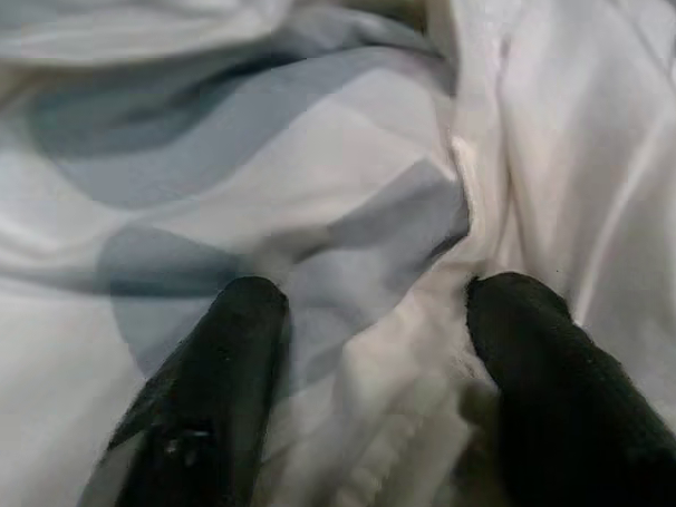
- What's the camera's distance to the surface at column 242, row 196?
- 96mm
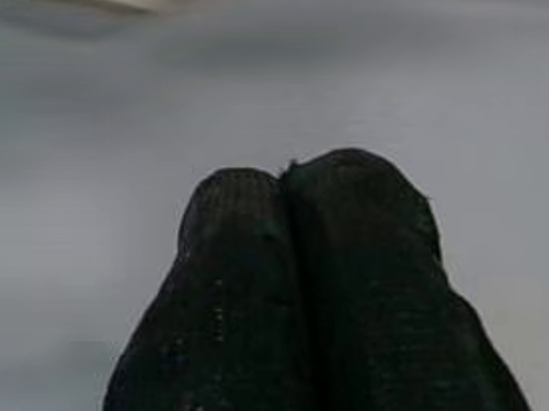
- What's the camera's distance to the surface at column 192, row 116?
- 184mm
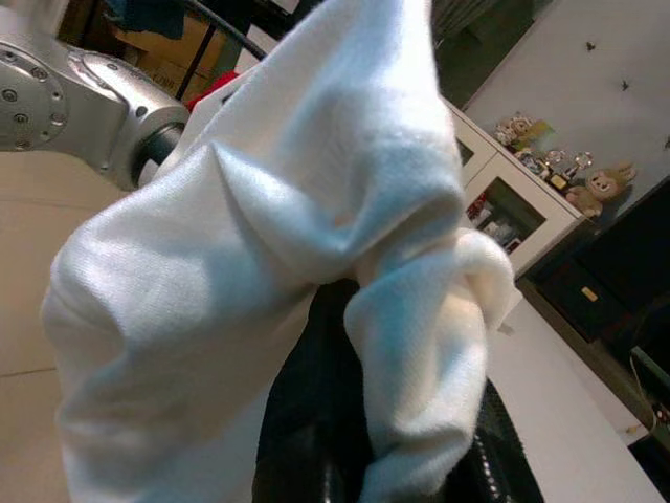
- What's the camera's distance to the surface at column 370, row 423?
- 59mm
